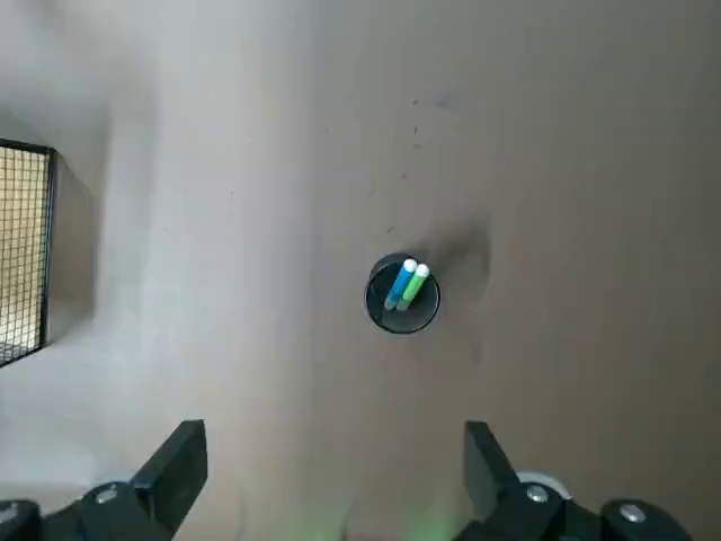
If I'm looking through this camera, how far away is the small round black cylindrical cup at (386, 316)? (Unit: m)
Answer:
0.575 meters
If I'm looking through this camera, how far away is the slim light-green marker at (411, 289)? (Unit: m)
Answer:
0.526 meters
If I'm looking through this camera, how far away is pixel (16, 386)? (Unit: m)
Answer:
0.664 meters
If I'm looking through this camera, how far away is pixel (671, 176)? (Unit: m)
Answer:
0.573 meters
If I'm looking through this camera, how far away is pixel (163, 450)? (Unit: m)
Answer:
0.118 meters
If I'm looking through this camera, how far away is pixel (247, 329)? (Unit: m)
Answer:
0.633 meters
